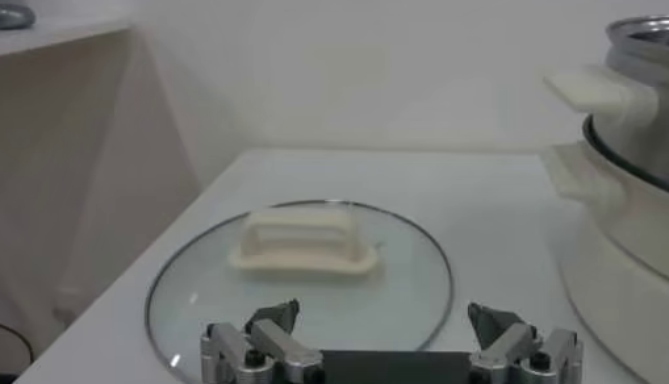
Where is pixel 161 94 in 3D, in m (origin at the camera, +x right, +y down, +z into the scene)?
(-0.282, -0.160, 0.736)

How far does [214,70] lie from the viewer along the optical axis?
0.698 metres

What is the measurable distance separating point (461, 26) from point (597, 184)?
399mm

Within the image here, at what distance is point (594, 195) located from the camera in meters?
0.261

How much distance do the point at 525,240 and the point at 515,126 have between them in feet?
0.830

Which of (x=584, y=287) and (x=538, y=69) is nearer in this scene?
(x=584, y=287)

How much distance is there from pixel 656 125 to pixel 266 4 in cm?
54.8

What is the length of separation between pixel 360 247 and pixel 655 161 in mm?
233

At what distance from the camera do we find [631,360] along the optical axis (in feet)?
0.890

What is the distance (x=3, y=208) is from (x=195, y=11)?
60.9 centimetres

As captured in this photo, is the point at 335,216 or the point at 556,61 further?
the point at 556,61

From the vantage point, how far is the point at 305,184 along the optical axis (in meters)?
0.597

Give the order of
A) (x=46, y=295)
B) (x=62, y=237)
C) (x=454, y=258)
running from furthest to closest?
(x=46, y=295) > (x=62, y=237) > (x=454, y=258)

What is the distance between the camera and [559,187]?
27.8 cm

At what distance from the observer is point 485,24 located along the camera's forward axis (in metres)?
0.584

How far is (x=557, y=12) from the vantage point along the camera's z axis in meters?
0.558

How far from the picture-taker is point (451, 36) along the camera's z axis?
600mm

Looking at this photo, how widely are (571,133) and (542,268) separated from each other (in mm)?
312

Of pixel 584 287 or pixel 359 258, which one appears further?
pixel 359 258

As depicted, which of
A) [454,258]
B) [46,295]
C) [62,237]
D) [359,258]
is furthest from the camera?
[46,295]

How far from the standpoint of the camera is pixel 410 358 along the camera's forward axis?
15.7 cm

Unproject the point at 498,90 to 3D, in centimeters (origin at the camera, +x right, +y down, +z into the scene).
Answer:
(24.0, -14.8, 61.6)

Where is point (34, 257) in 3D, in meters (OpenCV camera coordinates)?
(-0.640, 0.140, 0.969)
